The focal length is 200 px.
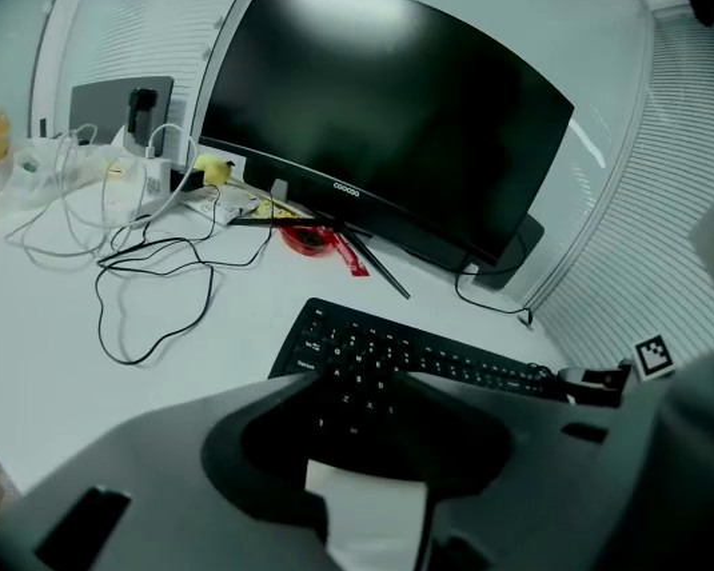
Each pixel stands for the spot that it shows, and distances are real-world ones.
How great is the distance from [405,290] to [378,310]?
0.086 m

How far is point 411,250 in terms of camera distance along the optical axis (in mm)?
516

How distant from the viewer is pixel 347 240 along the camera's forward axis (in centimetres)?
40.5

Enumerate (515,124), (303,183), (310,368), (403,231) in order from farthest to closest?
(403,231), (303,183), (515,124), (310,368)

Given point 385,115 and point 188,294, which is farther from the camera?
point 385,115

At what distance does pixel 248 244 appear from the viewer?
27.9 cm

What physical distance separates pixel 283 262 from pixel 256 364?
0.166 metres

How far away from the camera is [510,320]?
470 millimetres

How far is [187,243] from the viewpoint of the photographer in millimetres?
221

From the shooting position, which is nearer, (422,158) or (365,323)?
(365,323)

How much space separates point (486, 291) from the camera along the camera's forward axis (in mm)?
565

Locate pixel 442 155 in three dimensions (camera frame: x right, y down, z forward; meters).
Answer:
(0.135, -0.203, 0.268)

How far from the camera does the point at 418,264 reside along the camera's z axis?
1.599 ft

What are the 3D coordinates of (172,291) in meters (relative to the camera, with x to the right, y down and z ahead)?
(-0.184, 0.008, 0.160)

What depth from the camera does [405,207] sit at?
0.317 m

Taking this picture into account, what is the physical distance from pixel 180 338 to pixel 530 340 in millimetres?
678

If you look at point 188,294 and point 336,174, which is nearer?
point 188,294

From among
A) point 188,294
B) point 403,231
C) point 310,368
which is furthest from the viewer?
point 403,231

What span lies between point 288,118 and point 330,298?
0.295m

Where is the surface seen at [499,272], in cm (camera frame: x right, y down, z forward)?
(39.1, -3.1, 48.6)

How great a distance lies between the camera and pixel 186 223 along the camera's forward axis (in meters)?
0.250

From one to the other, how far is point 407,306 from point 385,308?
52 millimetres

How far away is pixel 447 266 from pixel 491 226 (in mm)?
222
